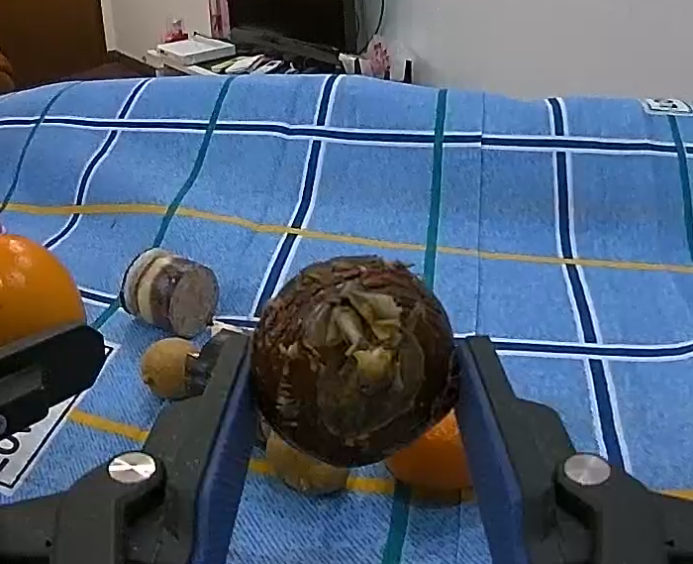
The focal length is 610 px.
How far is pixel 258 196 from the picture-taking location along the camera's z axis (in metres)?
0.37

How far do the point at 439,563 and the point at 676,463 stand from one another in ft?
0.30

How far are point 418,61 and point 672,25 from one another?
31.74 inches

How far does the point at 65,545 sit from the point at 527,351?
0.22 meters

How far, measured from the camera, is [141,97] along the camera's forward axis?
0.42 meters

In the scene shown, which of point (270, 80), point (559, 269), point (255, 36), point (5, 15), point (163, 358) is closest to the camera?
point (163, 358)

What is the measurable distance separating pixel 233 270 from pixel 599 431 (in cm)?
19.6

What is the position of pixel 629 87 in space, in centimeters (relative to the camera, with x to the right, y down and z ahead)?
(63.9, -42.0, 121.3)

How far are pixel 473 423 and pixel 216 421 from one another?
0.04 metres

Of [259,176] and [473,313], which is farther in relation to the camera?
[259,176]

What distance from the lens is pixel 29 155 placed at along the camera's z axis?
411 mm

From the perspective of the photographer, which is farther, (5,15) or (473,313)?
(5,15)

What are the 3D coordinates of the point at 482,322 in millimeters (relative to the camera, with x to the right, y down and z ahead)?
(62, 19, 272)

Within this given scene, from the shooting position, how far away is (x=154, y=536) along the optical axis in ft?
0.24

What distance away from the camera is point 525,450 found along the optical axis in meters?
0.09

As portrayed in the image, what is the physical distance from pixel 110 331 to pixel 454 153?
220 mm

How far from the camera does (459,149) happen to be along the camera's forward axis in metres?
0.35

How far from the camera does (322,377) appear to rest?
103 millimetres

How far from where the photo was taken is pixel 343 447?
0.353 ft

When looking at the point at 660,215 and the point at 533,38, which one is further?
the point at 533,38

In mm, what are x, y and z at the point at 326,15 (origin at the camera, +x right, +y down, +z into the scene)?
(-64, -814, 1743)

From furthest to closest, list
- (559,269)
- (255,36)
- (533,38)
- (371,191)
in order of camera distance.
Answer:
(255,36)
(533,38)
(371,191)
(559,269)

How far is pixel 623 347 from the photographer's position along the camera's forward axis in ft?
0.81
